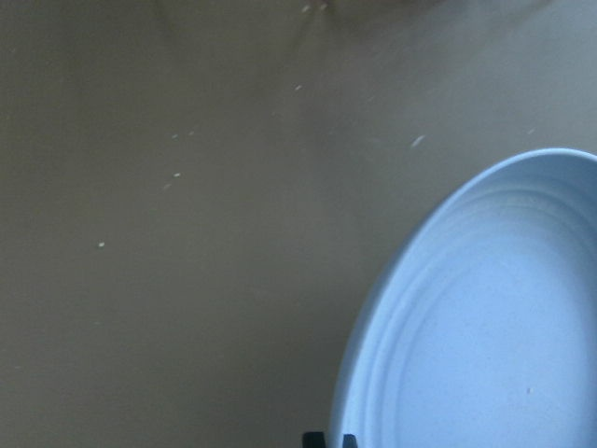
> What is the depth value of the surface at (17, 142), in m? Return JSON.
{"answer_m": 0.198}
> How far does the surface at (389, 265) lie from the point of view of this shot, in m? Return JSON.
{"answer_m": 0.181}
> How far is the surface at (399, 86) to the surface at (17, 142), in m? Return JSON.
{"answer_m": 0.190}
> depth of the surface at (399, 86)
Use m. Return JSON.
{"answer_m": 0.234}
